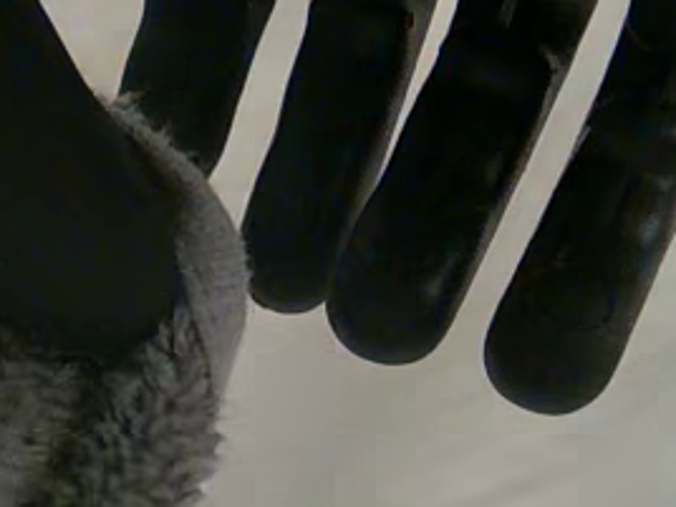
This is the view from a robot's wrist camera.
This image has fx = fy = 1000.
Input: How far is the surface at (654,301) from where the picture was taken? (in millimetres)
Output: 516 mm
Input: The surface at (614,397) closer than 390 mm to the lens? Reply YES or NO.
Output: NO
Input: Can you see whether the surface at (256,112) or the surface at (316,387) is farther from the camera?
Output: the surface at (256,112)
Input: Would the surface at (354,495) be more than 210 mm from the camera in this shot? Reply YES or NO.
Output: YES
